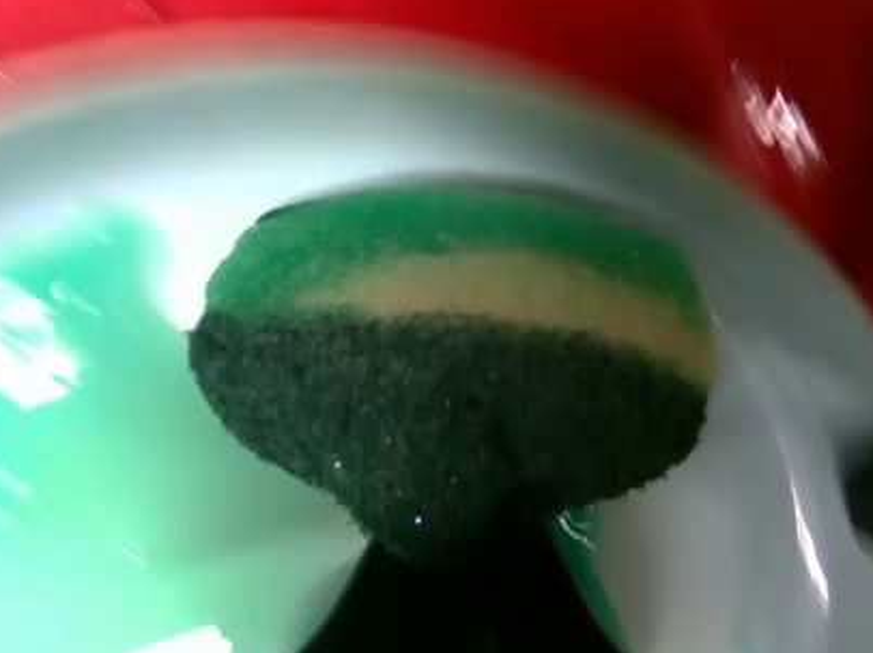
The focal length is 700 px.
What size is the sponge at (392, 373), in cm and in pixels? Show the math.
Actual size ≈ 6.6 cm
Opposite edges: (235, 437), (684, 257)
Apparent size = sqrt((684 - 235)^2 + (437 - 257)^2) = 484 px
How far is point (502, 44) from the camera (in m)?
0.09
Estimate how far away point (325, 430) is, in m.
0.08
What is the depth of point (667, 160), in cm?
10.3
